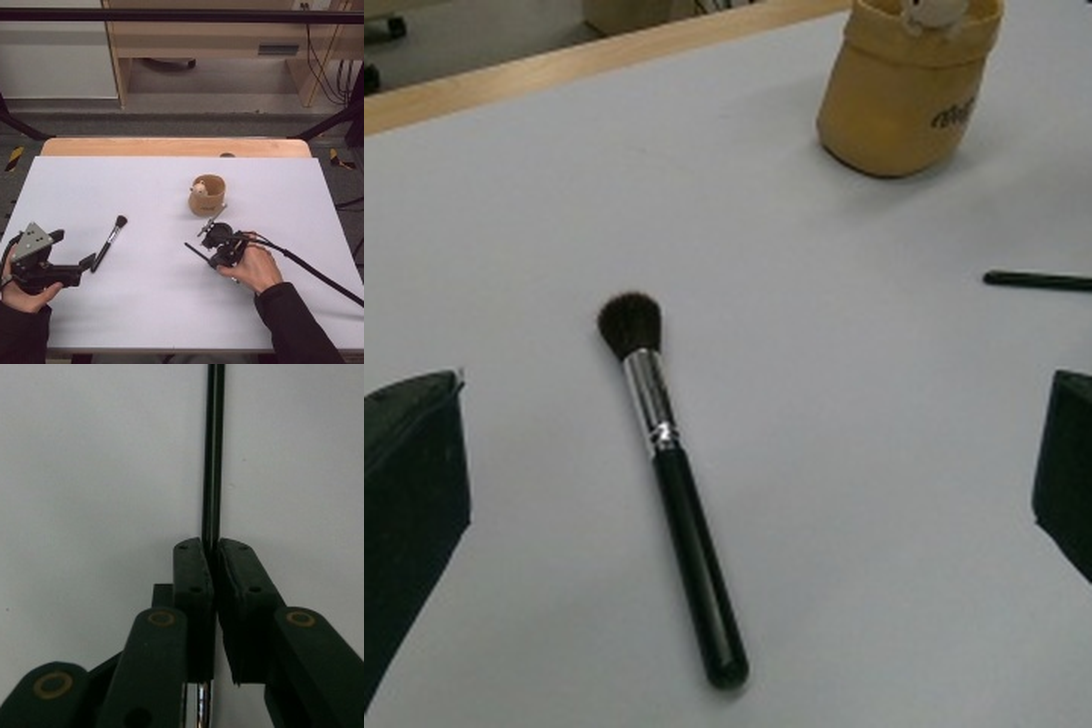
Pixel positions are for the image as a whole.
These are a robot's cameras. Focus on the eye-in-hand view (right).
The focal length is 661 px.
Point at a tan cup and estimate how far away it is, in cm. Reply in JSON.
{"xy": [908, 83], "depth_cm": 31.7}
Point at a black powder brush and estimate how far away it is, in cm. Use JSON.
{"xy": [671, 487], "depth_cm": 21.0}
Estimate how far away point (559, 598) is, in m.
0.193
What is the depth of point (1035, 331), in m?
0.275
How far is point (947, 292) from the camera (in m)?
0.292
